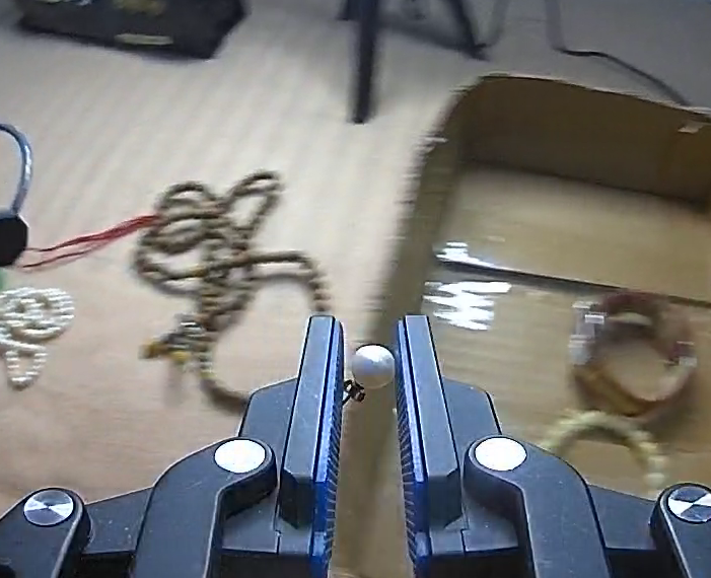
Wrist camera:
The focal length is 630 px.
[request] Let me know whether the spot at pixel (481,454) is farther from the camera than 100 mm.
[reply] no
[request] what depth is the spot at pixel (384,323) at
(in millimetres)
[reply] 246 mm
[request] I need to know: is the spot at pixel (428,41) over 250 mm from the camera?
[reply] yes
